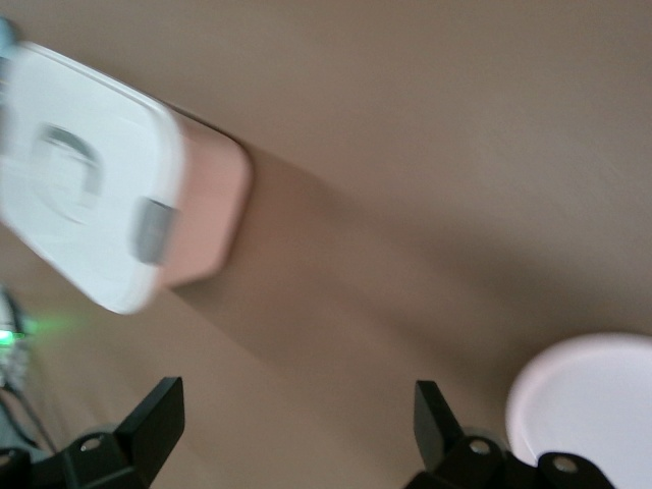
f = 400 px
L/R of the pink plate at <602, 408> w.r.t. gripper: right
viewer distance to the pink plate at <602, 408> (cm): 35.0
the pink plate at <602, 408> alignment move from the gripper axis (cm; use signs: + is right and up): [25.8, -10.7]
